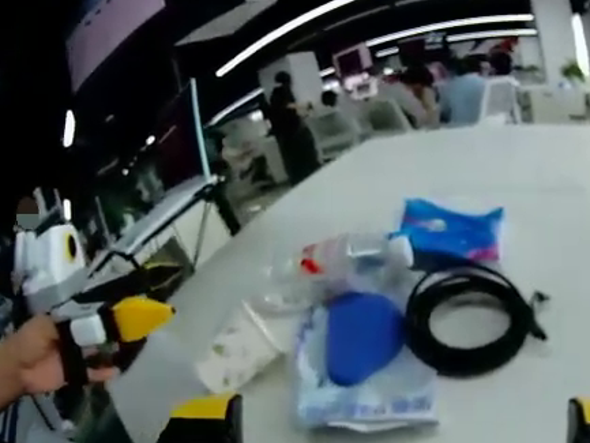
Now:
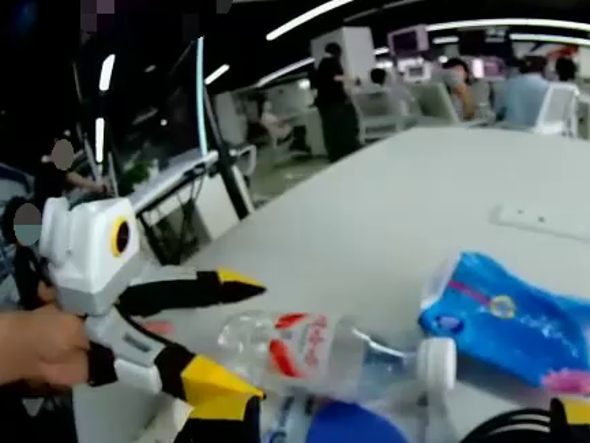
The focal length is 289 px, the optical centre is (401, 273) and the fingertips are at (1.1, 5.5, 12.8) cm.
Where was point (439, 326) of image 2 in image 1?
[398, 236]
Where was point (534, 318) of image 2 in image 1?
[458, 227]
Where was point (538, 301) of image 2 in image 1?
[460, 218]
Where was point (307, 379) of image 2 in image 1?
[328, 273]
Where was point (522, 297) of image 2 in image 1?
[449, 218]
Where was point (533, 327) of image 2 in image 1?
[457, 231]
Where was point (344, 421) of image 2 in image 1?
[350, 304]
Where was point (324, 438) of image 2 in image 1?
[339, 315]
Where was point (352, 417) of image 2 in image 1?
[355, 301]
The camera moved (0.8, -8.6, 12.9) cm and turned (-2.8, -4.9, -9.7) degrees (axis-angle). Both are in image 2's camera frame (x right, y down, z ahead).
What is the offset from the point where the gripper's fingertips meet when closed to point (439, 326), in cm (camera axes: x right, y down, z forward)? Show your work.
In image 1: (398, 236)
Lens distortion: small
Without the rotation = (398, 236) rotated by (2.8, 4.9, 9.7) degrees = (430, 224)
Shift in y = 224 - 326 = -102 px
Pixels from centre = 224 - 273 = -49 px
Depth = (focal length * move down - pixels from centre * move ahead) / shift = (289 * (-8.6) - (-49) * 12.9) / (-102) = (-2485.4 - (-632.1)) / (-102) = -1853.3 / (-102) = 18.2 cm
Right of the camera = (x - centre x) * depth / focal length = (439 - 401) * 18.2 / 289 = 2.4 cm
Down from the camera = (y - centre y) * depth / focal length = (326 - 273) * 18.2 / 289 = 3.3 cm
Offset = (right, down, depth) - fingertips = (2.4, 3.3, 18.2) - (1.1, 5.5, 12.8) = (1.3, -2.2, 5.4) cm
Is that point where the fingertips would close? no
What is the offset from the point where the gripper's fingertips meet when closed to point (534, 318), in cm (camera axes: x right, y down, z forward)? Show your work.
In image 1: (458, 227)
Lens distortion: large, but it has little effect on this depth
Without the rotation = (458, 227) rotated by (2.8, 4.9, 9.7) degrees = (493, 224)
Shift in y = 224 - 318 = -94 px
Pixels from centre = 224 - 273 = -49 px
Depth = (focal length * move down - pixels from centre * move ahead) / shift = (289 * (-8.6) - (-49) * 12.9) / (-94) = (-2485.4 - (-632.1)) / (-94) = -1853.3 / (-94) = 19.7 cm
Right of the camera ~ 9.9 cm
Down from the camera ~ 3.3 cm
Offset = (right, down, depth) - fingertips = (9.9, 3.3, 19.7) - (1.1, 5.5, 12.8) = (8.8, -2.2, 6.9) cm
Is that point where the fingertips would close? no
